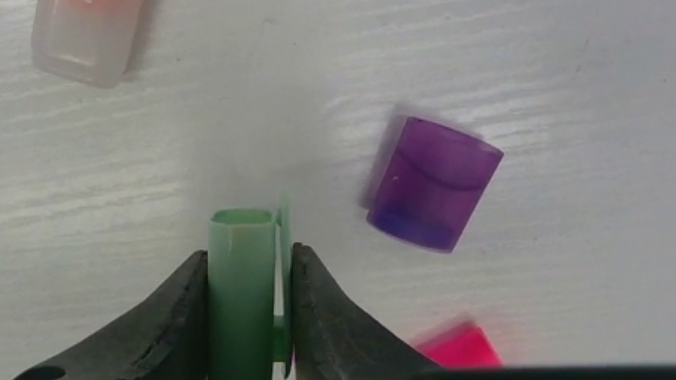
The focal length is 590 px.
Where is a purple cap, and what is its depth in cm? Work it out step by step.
Pixel: (441, 168)
Edges: (410, 241), (456, 132)
Span in the image = √((456 - 410)² + (241 - 132)²) = 118 px
Actual span ≈ 3.0 cm
Depth = focal length × actual span / span in the image = 590 × 3.0 / 118 = 15.0 cm
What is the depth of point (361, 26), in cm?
14.9
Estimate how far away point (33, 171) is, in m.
0.162
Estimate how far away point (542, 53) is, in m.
0.152
